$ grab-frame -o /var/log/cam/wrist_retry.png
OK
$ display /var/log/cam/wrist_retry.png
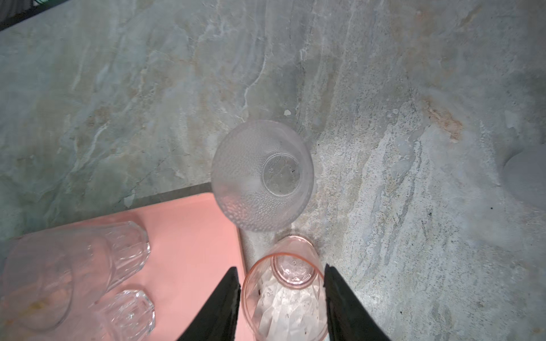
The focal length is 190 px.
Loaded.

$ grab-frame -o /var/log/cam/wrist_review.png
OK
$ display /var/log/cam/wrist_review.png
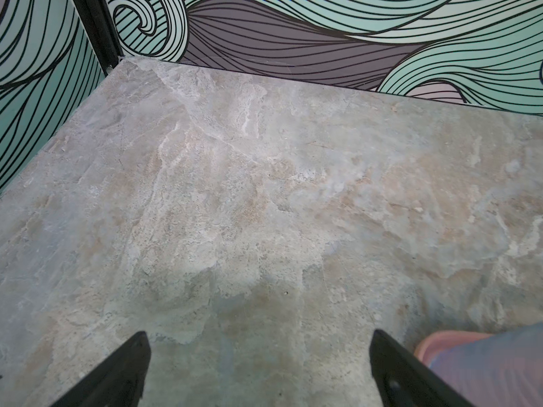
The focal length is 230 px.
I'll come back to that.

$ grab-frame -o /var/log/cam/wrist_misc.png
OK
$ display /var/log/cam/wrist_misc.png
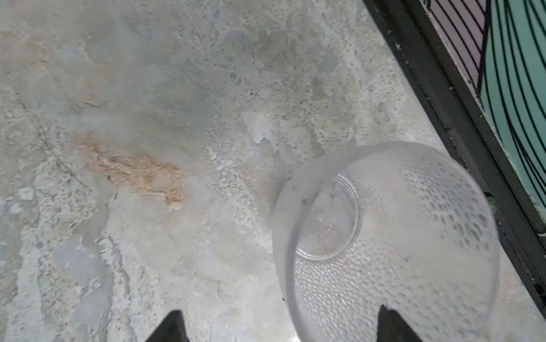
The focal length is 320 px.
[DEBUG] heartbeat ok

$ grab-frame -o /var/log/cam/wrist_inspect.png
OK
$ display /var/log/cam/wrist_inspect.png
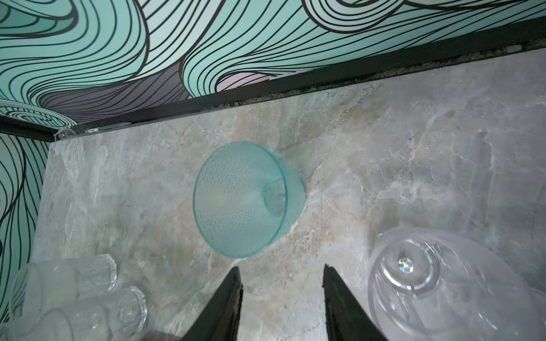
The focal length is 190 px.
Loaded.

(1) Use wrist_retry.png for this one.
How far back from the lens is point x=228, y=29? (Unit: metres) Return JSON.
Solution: {"value_m": 0.263}
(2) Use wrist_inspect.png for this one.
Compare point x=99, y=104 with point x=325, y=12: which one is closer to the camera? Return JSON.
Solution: {"value": "point x=325, y=12"}
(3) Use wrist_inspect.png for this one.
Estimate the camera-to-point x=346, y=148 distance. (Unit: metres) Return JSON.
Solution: {"value_m": 0.234}
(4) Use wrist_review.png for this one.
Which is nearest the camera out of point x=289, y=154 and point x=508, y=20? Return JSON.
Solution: {"value": "point x=289, y=154"}
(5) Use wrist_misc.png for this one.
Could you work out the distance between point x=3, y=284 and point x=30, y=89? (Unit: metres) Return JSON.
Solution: {"value_m": 0.085}
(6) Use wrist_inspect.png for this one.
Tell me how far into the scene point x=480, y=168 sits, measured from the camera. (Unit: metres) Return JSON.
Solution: {"value_m": 0.191}
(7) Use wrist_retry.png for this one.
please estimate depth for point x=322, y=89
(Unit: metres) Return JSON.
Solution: {"value_m": 0.240}
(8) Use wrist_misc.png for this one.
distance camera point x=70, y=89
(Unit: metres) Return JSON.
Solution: {"value_m": 0.154}
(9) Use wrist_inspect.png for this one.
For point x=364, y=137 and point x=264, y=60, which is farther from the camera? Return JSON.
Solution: {"value": "point x=264, y=60"}
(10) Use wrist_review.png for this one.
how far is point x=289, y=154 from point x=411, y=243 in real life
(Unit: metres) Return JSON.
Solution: {"value_m": 0.145}
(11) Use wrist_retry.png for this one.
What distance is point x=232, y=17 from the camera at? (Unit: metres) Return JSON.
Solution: {"value_m": 0.263}
